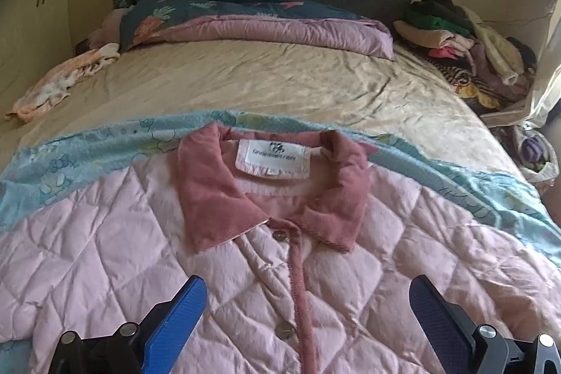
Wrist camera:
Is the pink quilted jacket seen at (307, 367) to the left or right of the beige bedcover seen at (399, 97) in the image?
left

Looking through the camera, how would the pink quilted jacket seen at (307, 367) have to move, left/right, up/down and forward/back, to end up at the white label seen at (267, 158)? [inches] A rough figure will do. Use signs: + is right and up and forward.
(-2, 7, 5)

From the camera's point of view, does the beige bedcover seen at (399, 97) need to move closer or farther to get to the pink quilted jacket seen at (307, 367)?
closer

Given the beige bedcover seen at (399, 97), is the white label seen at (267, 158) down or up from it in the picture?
down

